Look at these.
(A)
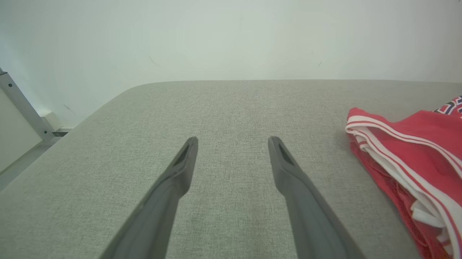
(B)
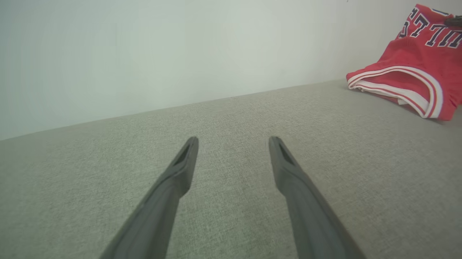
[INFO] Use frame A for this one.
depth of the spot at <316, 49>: 0.574 meters
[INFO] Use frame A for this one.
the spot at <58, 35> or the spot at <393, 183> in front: the spot at <393, 183>
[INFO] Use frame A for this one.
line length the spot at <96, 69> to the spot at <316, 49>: 0.808 meters
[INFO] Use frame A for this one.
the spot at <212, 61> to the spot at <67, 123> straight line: 0.777 meters
